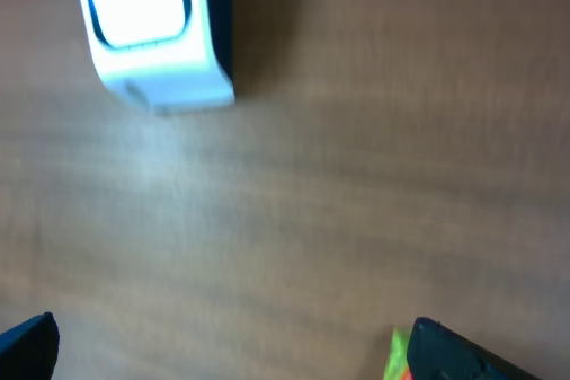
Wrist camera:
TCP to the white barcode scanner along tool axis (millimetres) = 170
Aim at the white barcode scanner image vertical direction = up
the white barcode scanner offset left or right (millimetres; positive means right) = -45
